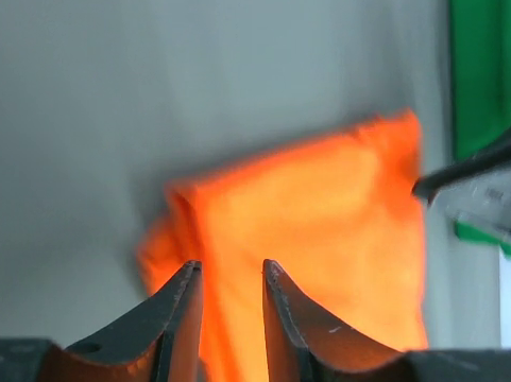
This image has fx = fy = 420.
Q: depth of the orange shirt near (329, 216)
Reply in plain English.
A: The z-distance from the camera to the orange shirt near (329, 216) is 239 millimetres.
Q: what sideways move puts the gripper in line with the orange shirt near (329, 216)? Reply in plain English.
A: Lining my fingers up with the orange shirt near (329, 216) takes a sideways move of 57 millimetres right.
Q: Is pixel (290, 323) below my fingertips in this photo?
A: Yes.
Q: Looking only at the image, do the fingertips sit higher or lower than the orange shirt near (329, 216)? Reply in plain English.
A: In the image, the fingertips appear lower than the orange shirt near (329, 216).
